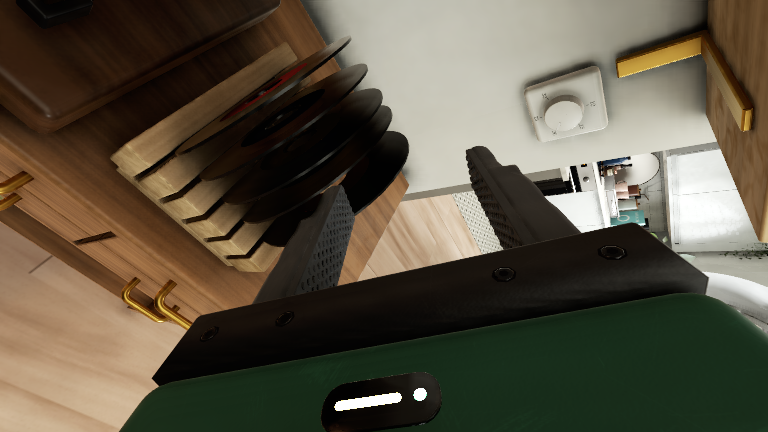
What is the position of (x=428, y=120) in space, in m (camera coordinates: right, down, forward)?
(0.073, -0.156, 0.522)

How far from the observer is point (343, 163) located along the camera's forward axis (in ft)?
0.83

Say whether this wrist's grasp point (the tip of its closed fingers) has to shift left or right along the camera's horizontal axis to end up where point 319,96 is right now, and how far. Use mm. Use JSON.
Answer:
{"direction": "left", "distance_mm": 68}

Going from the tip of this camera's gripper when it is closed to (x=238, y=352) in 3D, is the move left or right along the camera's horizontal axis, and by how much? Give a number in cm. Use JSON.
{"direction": "left", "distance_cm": 4.5}

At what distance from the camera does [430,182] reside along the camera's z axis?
0.62m

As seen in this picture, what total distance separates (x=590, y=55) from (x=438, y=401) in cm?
45.7

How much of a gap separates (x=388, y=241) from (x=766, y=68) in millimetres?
1652

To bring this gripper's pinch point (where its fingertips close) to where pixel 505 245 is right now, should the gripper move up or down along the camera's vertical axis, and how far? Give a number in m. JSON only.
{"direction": "down", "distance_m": 0.028}

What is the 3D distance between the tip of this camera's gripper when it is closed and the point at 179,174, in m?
0.19

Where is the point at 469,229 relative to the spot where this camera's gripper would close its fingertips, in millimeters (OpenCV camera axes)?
(707, 131, 2509)

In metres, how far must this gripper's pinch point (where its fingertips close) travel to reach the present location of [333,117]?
0.15

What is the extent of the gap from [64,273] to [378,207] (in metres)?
0.84

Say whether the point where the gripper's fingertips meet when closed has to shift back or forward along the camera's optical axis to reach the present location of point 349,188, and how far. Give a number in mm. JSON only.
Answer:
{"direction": "forward", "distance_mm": 107}

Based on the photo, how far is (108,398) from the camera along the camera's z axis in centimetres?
83.5

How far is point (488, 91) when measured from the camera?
1.478ft

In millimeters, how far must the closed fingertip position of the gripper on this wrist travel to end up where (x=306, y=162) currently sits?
92

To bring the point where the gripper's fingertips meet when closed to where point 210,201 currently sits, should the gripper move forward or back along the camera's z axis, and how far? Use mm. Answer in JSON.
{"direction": "forward", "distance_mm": 84}

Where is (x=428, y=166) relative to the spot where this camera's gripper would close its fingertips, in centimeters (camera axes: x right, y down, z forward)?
(6.9, -7.4, 40.6)

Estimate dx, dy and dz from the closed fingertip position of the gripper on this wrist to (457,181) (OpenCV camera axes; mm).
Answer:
(122, -46, 404)

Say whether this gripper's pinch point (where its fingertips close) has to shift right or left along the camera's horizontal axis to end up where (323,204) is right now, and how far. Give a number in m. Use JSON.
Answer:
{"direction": "left", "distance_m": 0.044}
